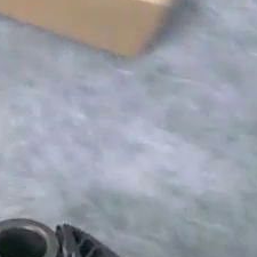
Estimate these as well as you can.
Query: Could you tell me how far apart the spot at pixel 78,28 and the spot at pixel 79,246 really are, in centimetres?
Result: It's about 9.7 cm.
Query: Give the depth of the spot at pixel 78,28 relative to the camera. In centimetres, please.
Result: About 19.2 cm from the camera.
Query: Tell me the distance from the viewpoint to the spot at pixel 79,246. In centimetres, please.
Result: The spot at pixel 79,246 sits about 11.9 cm away.
